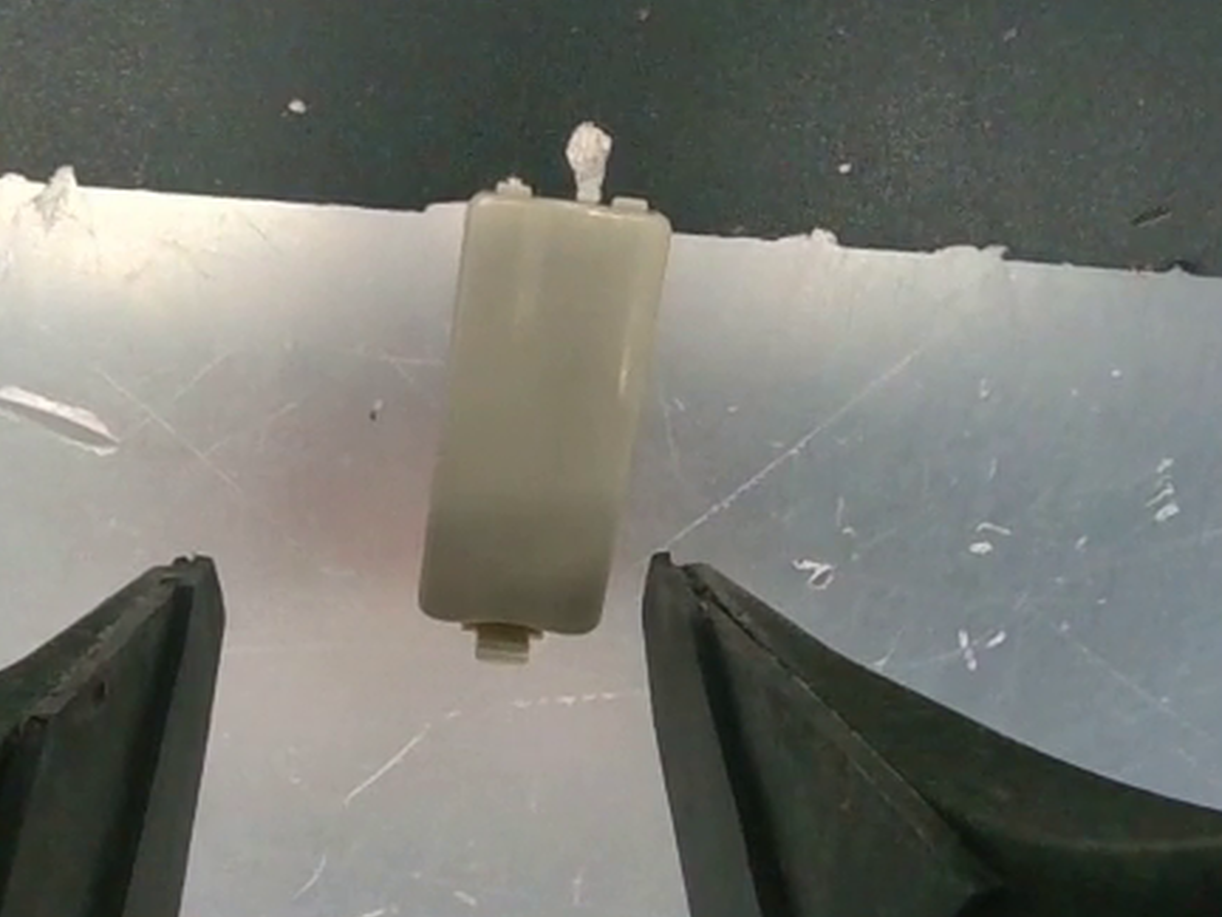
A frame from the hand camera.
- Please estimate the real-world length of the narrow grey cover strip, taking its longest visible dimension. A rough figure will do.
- 7 centimeters
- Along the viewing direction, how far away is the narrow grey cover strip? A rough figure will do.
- 15 centimeters
